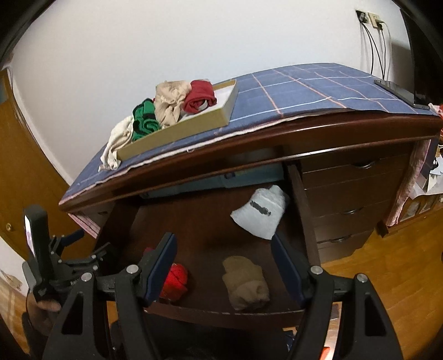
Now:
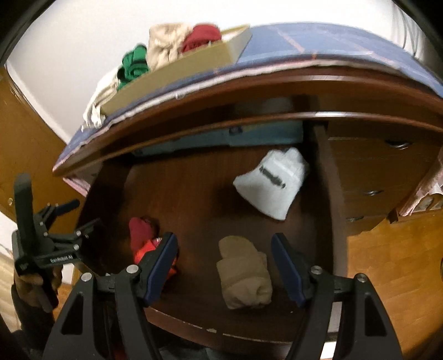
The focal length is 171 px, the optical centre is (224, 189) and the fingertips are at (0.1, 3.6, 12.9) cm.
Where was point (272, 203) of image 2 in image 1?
[261, 228]
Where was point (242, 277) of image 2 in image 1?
[244, 282]
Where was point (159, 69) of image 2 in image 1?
[169, 125]
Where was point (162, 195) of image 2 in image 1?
[171, 229]
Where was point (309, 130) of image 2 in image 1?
[286, 169]
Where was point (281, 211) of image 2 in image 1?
[270, 233]
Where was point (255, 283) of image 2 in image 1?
[255, 284]
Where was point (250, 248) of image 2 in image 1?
[249, 263]
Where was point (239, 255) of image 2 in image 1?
[240, 268]
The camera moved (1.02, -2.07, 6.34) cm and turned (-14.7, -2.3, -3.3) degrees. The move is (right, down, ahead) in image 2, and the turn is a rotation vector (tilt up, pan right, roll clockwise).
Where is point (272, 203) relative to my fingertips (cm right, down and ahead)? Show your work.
Match in image 1: (261, 228)
Lens distortion: small
Corrected for the turn = (261, 228) rotated by (14.7, 2.3, 3.3) degrees = (266, 186)
Shift in y = 186 - 203 = -17 px
Pixels from centre = 186 - 189 = -3 px
Depth = (focal length * move down - pixels from centre * move ahead) / shift = (171 * (-2.07) - (-3) * 6.34) / (-17) = (-353.97 - (-19.02)) / (-17) = -334.95 / (-17) = 19.7 cm
Right of the camera ~ 5.7 cm
Down from the camera ~ 1.6 cm
Offset = (right, down, depth) - fingertips = (5.7, 1.6, 19.7) - (0.1, 3.6, 12.9) = (5.6, -2.0, 6.8) cm
Between the fingers? no
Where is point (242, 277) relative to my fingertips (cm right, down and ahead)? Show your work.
Match in image 1: (244, 282)
Lens distortion: too large to triangulate
Depth by eye ~ 15.5 cm
Right of the camera ~ 1.8 cm
Down from the camera ~ 8.9 cm
Offset = (right, down, depth) - fingertips = (1.8, 8.9, 15.5) - (0.1, 3.6, 12.9) = (1.7, 5.3, 2.6) cm
Between the fingers? no
